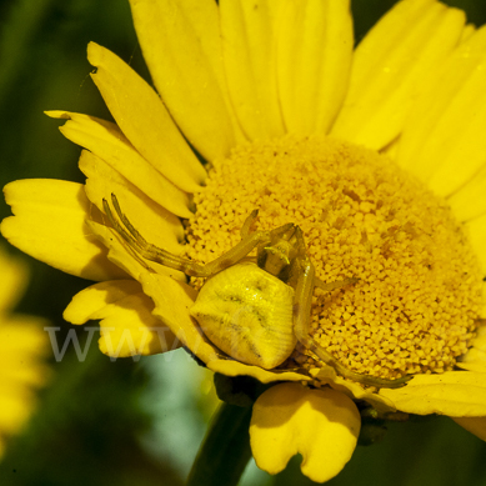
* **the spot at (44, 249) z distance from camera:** 57 millimeters
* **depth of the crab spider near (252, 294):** 59 millimeters
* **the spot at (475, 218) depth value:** 78 millimeters
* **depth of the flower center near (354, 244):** 65 millimeters
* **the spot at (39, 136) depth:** 72 millimeters
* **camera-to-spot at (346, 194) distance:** 68 millimeters
